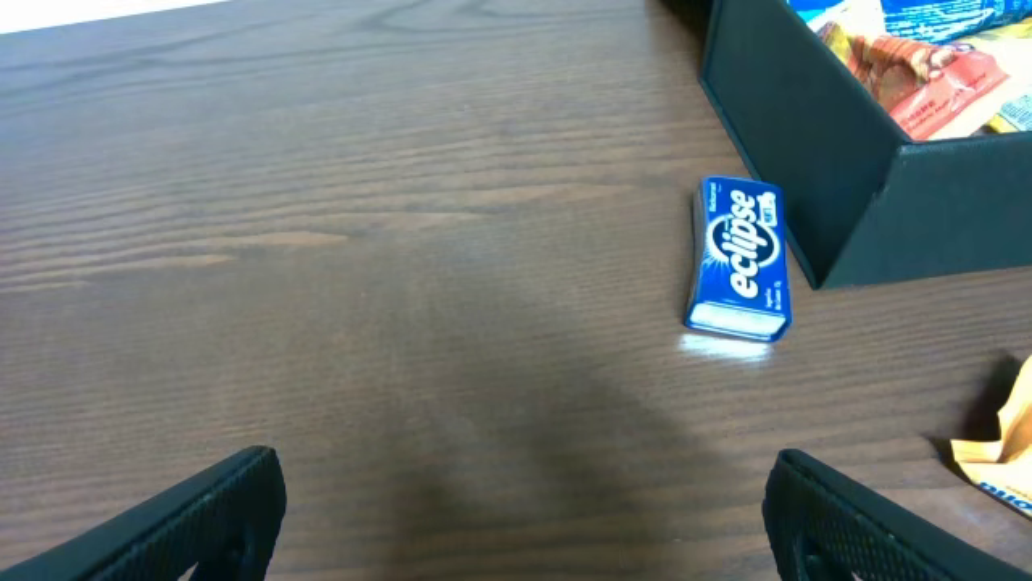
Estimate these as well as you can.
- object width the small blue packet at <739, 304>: 37 mm
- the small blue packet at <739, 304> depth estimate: 210 mm
